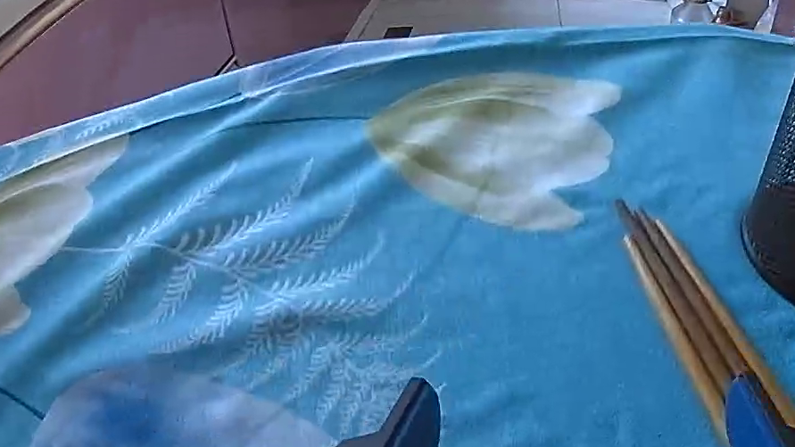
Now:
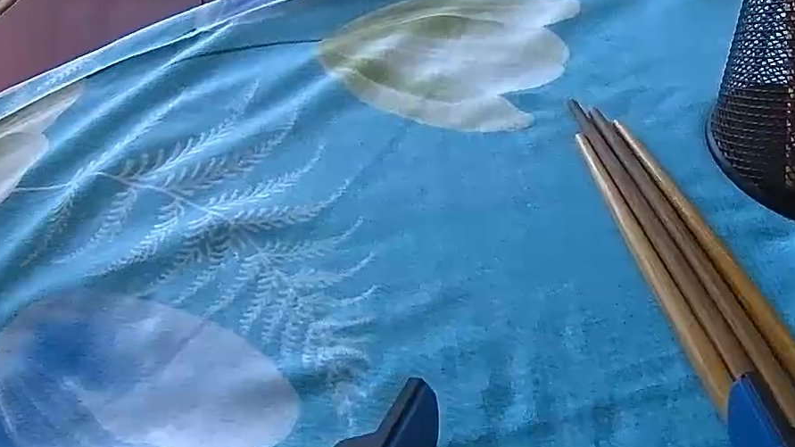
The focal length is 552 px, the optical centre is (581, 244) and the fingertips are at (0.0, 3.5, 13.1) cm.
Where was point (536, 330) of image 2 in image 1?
[593, 427]
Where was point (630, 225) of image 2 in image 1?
[674, 326]
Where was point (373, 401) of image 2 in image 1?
out of view
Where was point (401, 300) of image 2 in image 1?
[470, 397]
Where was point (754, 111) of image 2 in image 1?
[786, 211]
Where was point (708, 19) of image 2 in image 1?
[740, 108]
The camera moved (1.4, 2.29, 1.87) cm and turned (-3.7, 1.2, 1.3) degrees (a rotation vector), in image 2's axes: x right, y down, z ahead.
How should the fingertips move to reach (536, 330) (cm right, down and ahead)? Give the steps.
Same point in image 1: (593, 427)
Lens distortion: too large to triangulate
Depth ≈ 15.3 cm
Right of the camera = (x - centre x) × depth / focal length = (536 - 581) × 15.3 / 552 = -1.2 cm
Down from the camera = (y - centre y) × depth / focal length = (330 - 244) × 15.3 / 552 = 2.4 cm
From the fingertips = (right, down, depth) - fingertips = (-1.2, 2.4, 15.3) - (0.0, 3.5, 13.1) = (-1.2, -1.1, 2.2) cm
Would the fingertips close on that exact spot? no
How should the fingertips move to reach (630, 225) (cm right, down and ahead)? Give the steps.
Same point in image 1: (674, 326)
Lens distortion: small
Without the rotation = (674, 326) rotated by (3.7, -1.2, -1.3) degrees = (663, 288)
Disparity in y = 288 - 225 = 63 px
Pixels from centre = 288 - 244 = 44 px
Depth = (focal length × move down - pixels from centre × move ahead) / disparity = (552 × 2.29 - 44 × 1.87) / 63 = (1264.08 - 82.28) / 63 = 1181.8 / 63 = 18.8 cm
Right of the camera = (x - centre x) × depth / focal length = (630 - 581) × 18.8 / 552 = 1.7 cm
Down from the camera = (y - centre y) × depth / focal length = (225 - 244) × 18.8 / 552 = -0.6 cm
From the fingertips = (right, down, depth) - fingertips = (1.7, -0.6, 18.8) - (0.0, 3.5, 13.1) = (1.7, -4.1, 5.7) cm
Would the fingertips close on that exact spot? no
